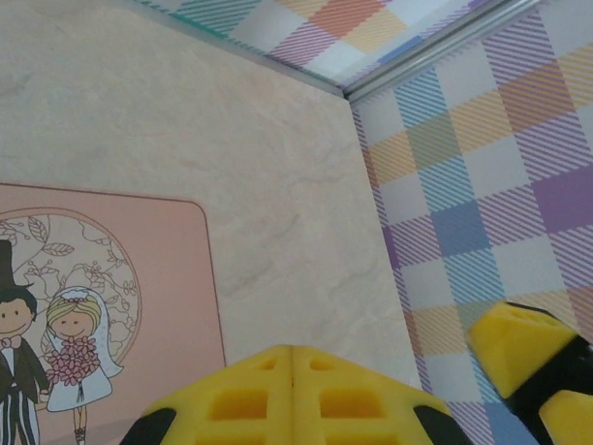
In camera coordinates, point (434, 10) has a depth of 24.8 inches.
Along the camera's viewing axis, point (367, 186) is 29.2 inches out.
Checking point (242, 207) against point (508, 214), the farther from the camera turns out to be point (508, 214).
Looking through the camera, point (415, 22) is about 25.7 inches away.
